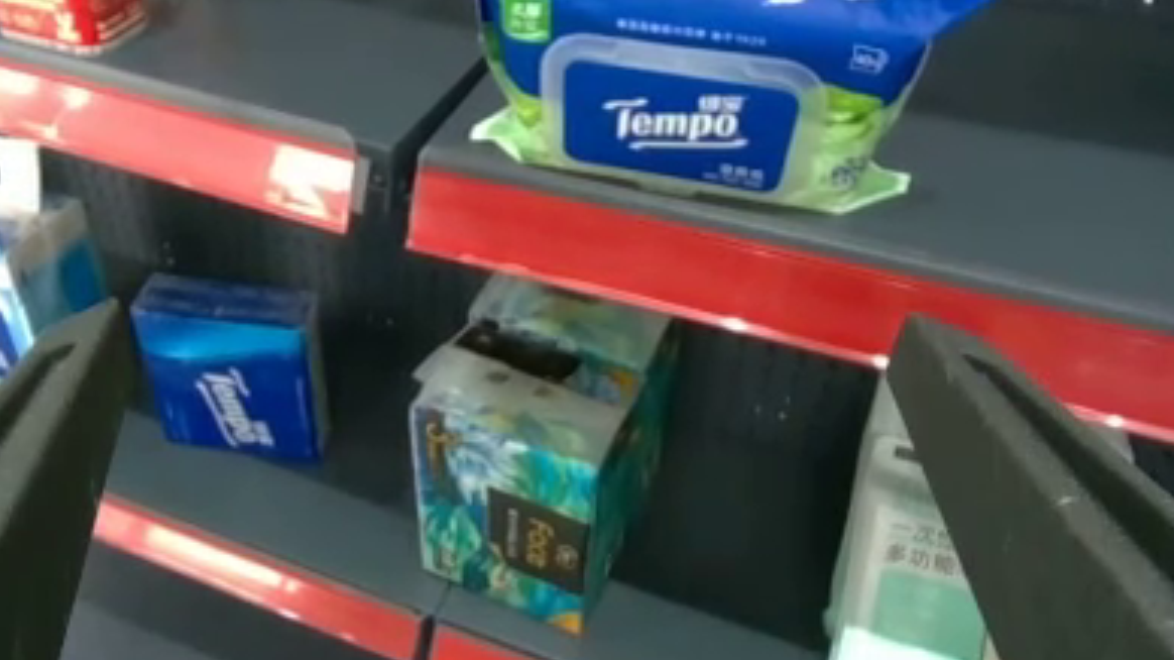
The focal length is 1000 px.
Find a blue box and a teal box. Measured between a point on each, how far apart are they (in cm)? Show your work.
Blue box: at (231, 373), depth ≈ 72.3 cm
Teal box: at (537, 461), depth ≈ 58.3 cm
Gap in the image plane ≈ 21.5 cm
Depth gap = 72.3 - 58.3 = 14.0 cm
Total distance = √(gap in the image plane² + depth gap²) = √(21.5² + 14.0²) = 25.7 cm
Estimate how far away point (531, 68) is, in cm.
39.5
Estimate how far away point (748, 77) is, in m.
0.367
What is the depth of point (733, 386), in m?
0.809
